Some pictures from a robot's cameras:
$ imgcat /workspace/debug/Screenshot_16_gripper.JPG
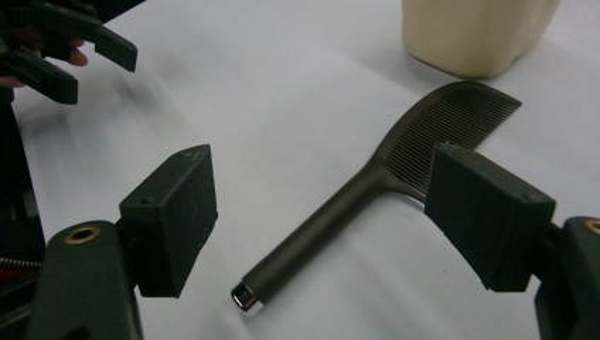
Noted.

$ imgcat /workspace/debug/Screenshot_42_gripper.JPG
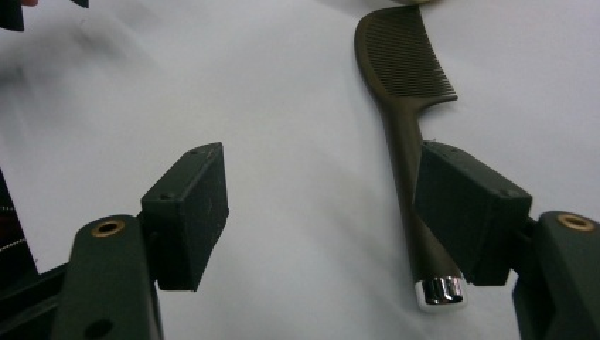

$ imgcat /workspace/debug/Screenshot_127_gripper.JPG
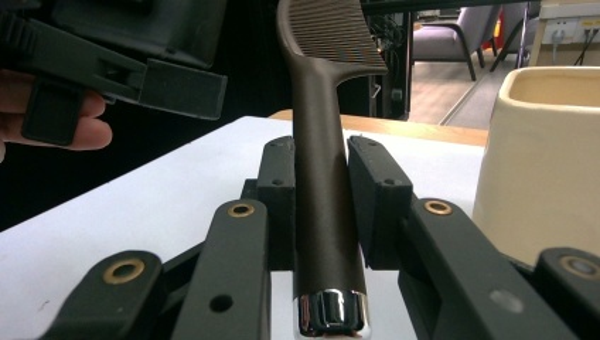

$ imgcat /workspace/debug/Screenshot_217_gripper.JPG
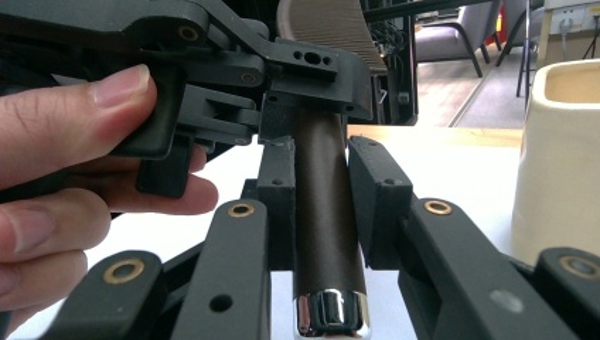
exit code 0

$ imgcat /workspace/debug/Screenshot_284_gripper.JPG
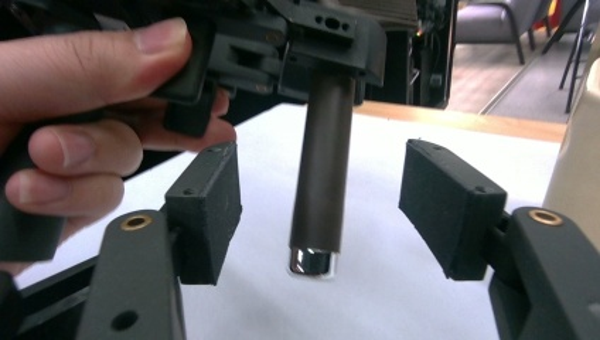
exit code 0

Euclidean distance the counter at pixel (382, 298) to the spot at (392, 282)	14 mm
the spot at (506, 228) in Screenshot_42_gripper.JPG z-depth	72 mm
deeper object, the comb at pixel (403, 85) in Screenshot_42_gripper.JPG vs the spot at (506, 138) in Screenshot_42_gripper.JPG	The comb at pixel (403, 85) in Screenshot_42_gripper.JPG
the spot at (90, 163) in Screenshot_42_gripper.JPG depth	228 mm
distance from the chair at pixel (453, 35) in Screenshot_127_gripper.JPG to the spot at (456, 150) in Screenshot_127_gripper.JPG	2511 mm
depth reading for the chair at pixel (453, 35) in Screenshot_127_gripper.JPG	2394 mm
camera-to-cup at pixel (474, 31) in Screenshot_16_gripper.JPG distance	193 mm
